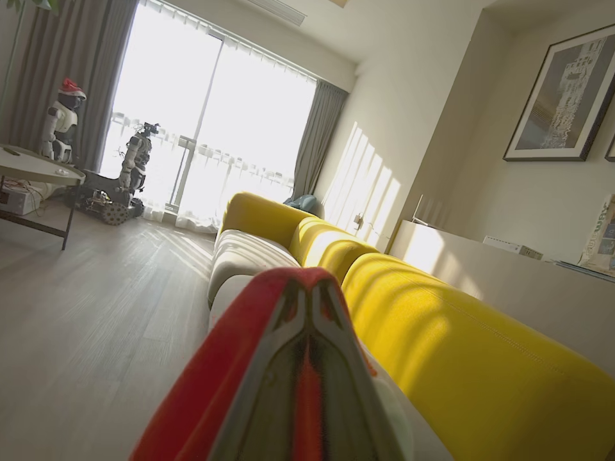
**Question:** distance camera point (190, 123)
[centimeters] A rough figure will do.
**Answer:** Its depth is about 357 cm.

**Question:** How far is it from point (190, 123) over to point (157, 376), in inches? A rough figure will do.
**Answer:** roughly 120 in

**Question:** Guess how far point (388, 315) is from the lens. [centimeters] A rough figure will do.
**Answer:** The camera is 124 cm from point (388, 315).

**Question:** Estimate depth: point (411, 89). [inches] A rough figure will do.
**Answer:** 99 in.

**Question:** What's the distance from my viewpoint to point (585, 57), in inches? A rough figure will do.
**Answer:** The camera is 62 in from point (585, 57).

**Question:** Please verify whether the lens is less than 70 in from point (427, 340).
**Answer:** yep

